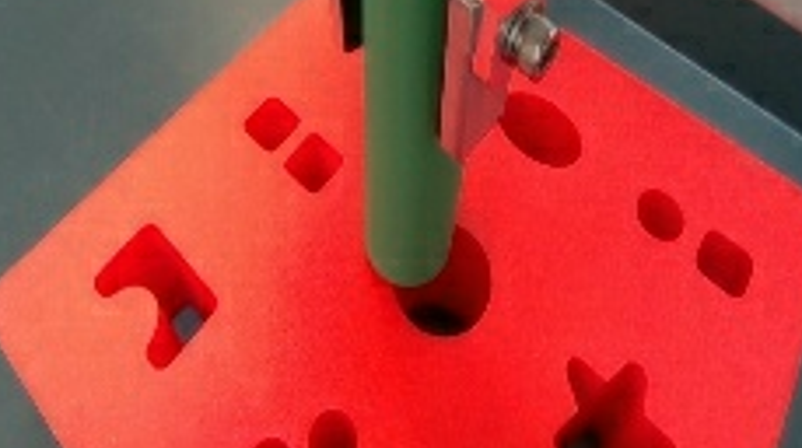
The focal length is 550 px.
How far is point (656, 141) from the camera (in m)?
0.23
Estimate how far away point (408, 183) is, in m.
0.16
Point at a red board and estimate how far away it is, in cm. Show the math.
Location: (625, 260)
Edge pixels: (25, 257), (783, 412)
Size in pixels = sqrt((783 - 25)^2 + (412 - 257)^2) = 774 px
Actual size ≈ 26.4 cm
Depth = focal length * actual size / size in pixels = 550 * 26.4 / 774 = 18.8 cm
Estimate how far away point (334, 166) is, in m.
0.23
